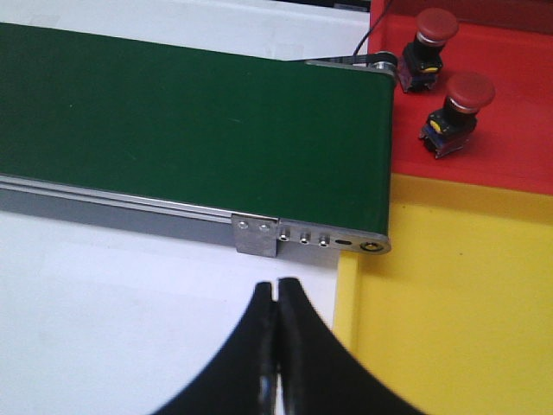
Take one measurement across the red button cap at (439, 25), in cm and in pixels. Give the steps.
Real span ≈ 3.6 cm
Endpoints: (416, 25), (457, 25)
Apparent span = 457 - 416 = 41 px
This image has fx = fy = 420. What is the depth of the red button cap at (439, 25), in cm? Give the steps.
Depth = focal length · real span / apparent span = 420 · 3.6 / 41 = 36.9 cm
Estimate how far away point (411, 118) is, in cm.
43.0
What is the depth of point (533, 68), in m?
0.464
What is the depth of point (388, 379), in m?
0.314
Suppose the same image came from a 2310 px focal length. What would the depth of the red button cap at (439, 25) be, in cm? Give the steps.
Depth = focal length · real span / apparent span = 2310 · 3.6 / 41 = 202.8 cm
